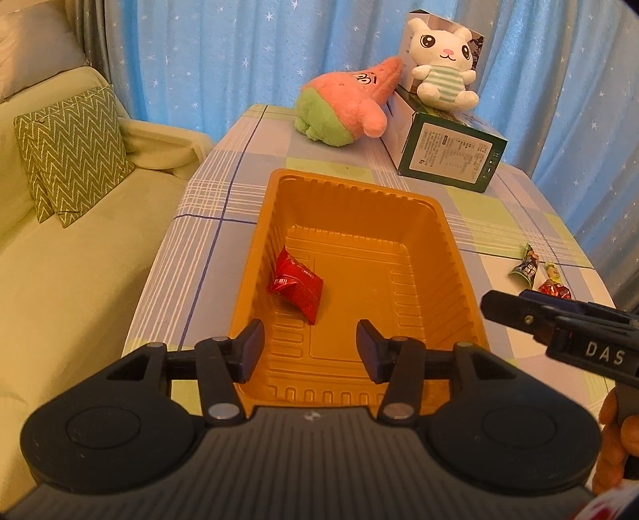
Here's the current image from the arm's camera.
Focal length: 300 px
the zigzag cushion located at (72, 152) range from camera: 67.8 cm
true distance the red snack packet located at (298, 286) to the pink-and-green plush located at (344, 108): 36.5 cm
the surface at (222, 329) depth value: 26.6 cm
camera depth of the pink-and-green plush located at (344, 108): 48.4 cm
